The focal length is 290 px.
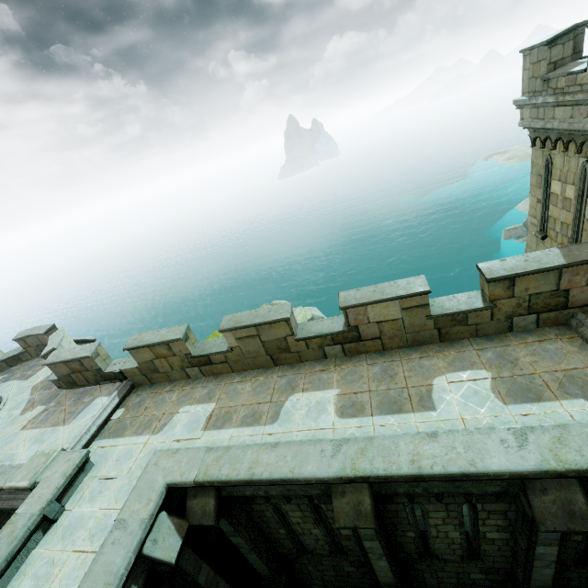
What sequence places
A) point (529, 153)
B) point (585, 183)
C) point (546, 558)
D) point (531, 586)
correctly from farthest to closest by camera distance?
1. point (529, 153)
2. point (585, 183)
3. point (531, 586)
4. point (546, 558)

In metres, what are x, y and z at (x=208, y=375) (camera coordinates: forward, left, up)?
(10.24, 2.99, -2.83)

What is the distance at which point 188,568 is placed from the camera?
6.47 meters

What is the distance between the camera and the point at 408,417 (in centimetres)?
661

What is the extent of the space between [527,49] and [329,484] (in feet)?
40.5

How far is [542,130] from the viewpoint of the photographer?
28.4 feet

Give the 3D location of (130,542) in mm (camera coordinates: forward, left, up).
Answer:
(5578, 3112, -4715)

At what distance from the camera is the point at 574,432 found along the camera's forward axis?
190 inches

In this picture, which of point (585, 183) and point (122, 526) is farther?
point (585, 183)

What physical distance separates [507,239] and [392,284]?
44720mm

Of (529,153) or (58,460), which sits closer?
(58,460)

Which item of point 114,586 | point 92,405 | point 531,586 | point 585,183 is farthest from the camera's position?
point 92,405

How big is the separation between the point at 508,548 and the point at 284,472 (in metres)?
5.41

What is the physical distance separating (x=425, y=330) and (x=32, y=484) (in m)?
11.2

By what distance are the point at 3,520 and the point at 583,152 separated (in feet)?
66.2

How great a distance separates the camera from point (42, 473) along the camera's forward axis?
26.0ft

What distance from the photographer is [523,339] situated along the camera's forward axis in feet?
24.3

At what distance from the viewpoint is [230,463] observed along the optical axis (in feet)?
20.8

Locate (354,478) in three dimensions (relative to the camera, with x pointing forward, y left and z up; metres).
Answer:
(5.32, -1.09, -3.33)

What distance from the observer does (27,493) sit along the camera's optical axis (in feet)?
27.8

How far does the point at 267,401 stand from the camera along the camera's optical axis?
27.3ft

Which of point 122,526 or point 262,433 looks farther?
point 262,433

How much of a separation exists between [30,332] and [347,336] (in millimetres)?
16662
